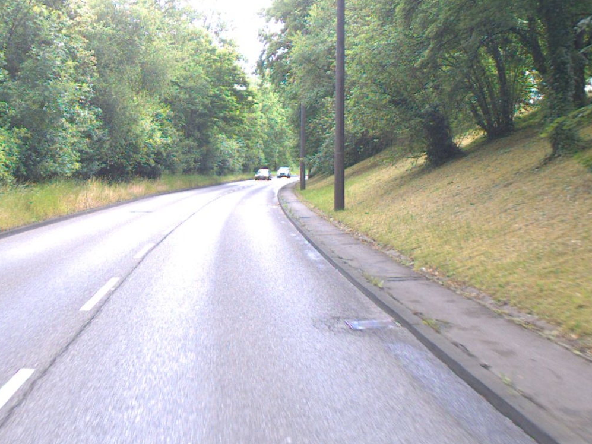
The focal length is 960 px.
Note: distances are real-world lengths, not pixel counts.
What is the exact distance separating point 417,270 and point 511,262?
184cm

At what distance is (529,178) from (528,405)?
45.5 feet

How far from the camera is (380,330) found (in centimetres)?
956

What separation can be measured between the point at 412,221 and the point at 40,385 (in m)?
14.1

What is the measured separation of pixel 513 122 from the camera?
34082mm

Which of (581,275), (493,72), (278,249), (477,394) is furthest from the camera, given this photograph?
(493,72)

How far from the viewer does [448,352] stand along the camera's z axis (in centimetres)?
811

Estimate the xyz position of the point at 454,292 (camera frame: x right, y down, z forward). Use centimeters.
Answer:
(184, 78, 1143)

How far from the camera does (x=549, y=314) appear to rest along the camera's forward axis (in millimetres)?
9443

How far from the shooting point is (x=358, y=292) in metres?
12.2

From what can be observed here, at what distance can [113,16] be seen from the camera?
43015 millimetres

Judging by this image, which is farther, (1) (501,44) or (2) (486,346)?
(1) (501,44)

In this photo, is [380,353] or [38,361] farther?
[380,353]

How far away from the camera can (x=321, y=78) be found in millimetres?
55161

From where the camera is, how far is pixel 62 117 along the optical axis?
29.5 metres

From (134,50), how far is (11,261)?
96.1 ft

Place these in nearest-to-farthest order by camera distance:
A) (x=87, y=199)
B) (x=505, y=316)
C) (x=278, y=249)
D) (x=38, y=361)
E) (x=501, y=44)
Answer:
(x=38, y=361) < (x=505, y=316) < (x=278, y=249) < (x=501, y=44) < (x=87, y=199)

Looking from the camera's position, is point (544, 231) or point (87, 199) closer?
point (544, 231)

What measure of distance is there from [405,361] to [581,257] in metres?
4.25

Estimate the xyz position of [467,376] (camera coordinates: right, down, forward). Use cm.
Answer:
(128, 110, 740)

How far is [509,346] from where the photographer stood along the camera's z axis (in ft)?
26.4

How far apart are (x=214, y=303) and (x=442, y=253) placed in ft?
15.5

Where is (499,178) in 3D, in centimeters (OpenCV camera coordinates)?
(453, -94, 2184)
